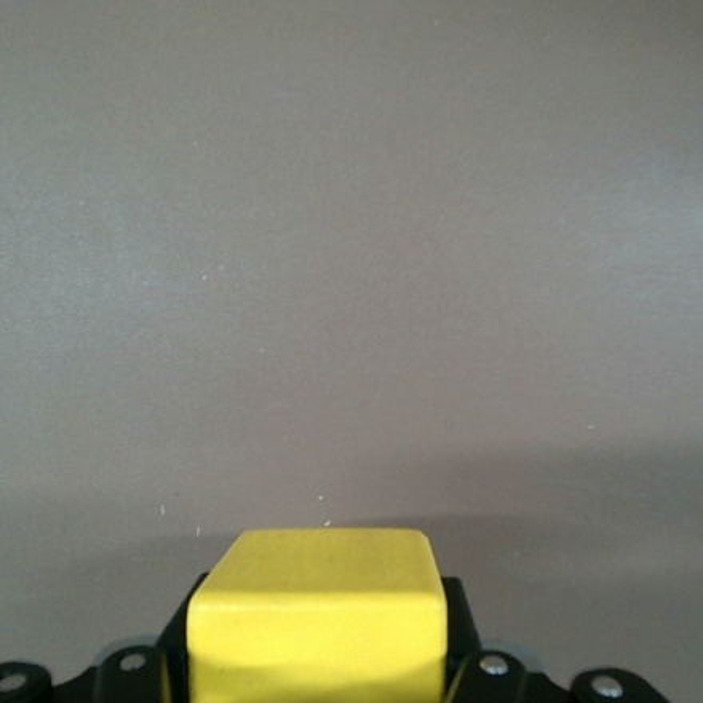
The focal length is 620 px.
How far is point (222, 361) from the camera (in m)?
0.216
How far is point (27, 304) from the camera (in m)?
0.215
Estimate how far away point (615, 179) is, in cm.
21.6
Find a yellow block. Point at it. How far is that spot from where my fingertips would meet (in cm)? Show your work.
Where the fingertips would meet: at (333, 611), depth ~ 16.4 cm
Yellow block: at (315, 627), depth ~ 11.6 cm
Ahead = object depth - fingertip depth = 11.6 - 16.4 = -4.8 cm
Right of the fingertips ~ 0.0 cm
Down from the fingertips ~ -1.4 cm
Distance = sqrt(ahead**2 + right**2 + down**2) = sqrt((-4.8)**2 + 0.0**2 + (-1.4)**2) = 5.0 cm
